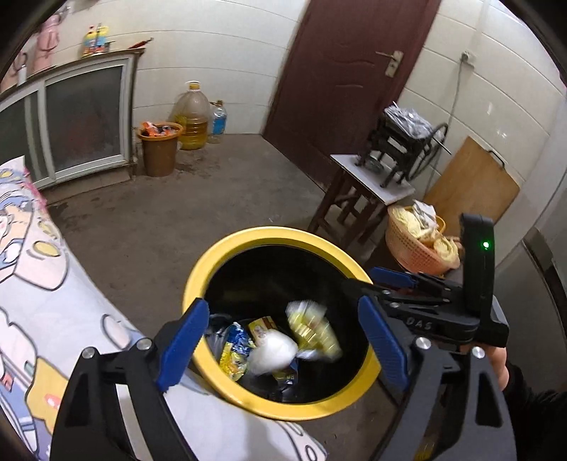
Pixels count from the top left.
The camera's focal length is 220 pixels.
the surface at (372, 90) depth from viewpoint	37.8 inches
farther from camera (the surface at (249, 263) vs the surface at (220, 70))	the surface at (220, 70)
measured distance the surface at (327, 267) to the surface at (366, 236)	35.9 inches
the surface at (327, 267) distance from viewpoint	13.9 inches
